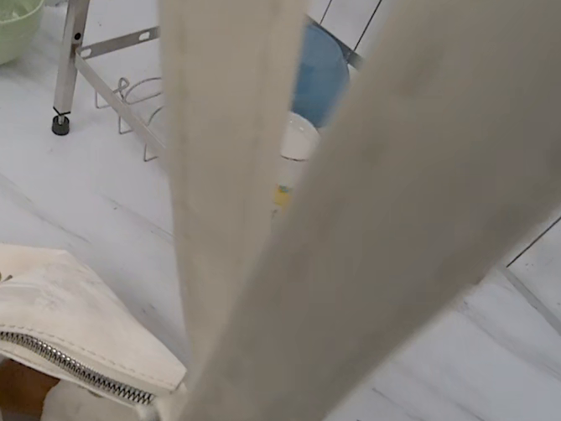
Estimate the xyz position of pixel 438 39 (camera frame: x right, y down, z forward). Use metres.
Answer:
(0.011, -0.012, 0.047)

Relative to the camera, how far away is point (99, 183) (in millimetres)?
465

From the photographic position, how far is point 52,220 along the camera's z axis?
0.422 meters

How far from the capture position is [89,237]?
16.70 inches

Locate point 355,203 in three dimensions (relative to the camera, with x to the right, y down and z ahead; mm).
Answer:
(6, 0, 55)

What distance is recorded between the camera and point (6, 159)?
0.443 m

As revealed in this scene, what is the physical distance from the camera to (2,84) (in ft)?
1.627

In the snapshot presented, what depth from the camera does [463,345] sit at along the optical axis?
0.499m

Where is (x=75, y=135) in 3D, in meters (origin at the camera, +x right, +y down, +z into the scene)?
(-0.188, -0.064, 0.488)

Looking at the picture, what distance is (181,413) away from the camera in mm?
81

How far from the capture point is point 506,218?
0.056 m

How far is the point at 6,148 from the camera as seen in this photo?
1.476ft
